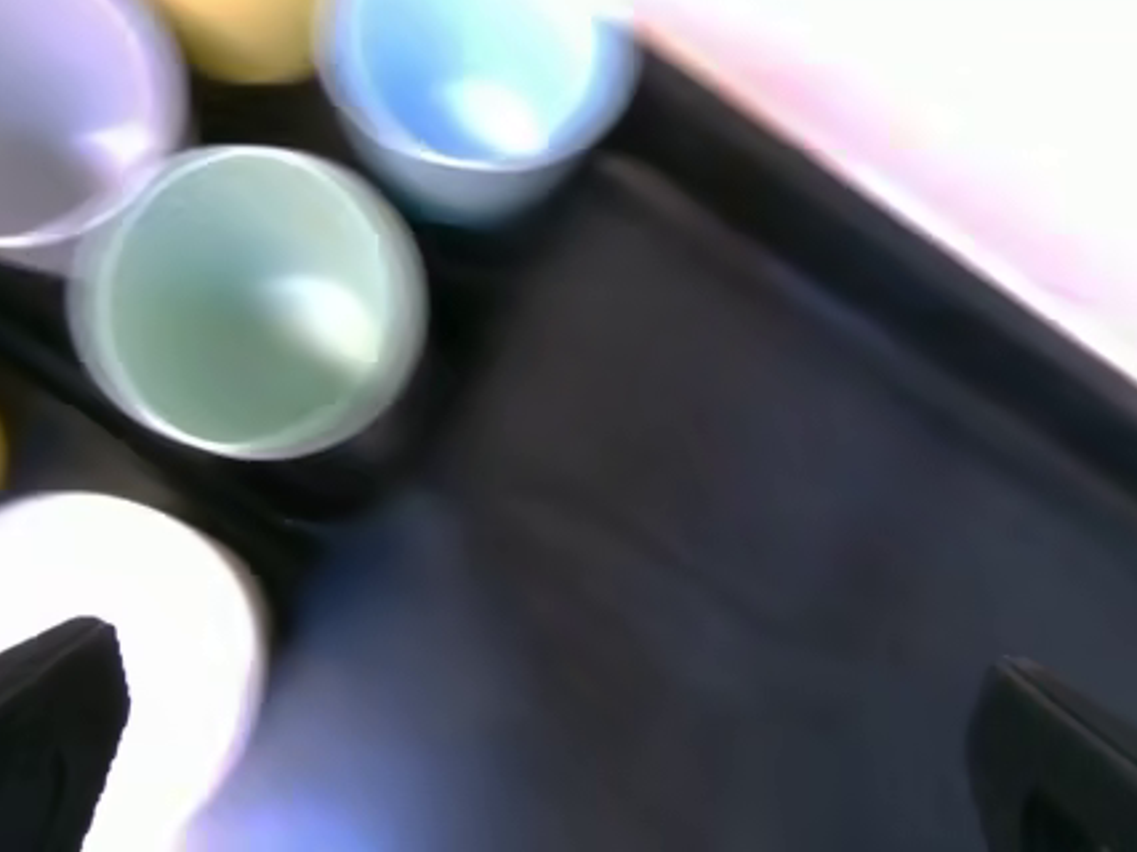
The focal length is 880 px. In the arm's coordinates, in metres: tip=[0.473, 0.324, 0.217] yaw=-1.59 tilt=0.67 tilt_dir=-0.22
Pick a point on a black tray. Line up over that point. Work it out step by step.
Black tray: at (757, 483)
Spot straight below the gripper: (453, 574)
Gap right in the image ≈ 0.105 m
Gap up in the image ≈ 0.033 m
Image right, in the arm's axes = (cos(yaw), sin(yaw)) = (cos(-1.59), sin(-1.59)) = (-0.019, -1.000)
Image up, in the arm's axes = (-sin(yaw), cos(yaw)) = (1.000, -0.019)
Move = gap right * image right + gap up * image up = 0.105 * (-0.019, -1.000) + 0.033 * (1.000, -0.019) = (0.031, -0.106) m
Target = tip + move = (0.473, 0.324) + (0.031, -0.106) = (0.504, 0.218) m
Length of the move = sqrt(0.031^2 + (-0.106)^2) = 0.110 m
Lined up already (within 0.02 m)? 0.110 >= 0.02, so no
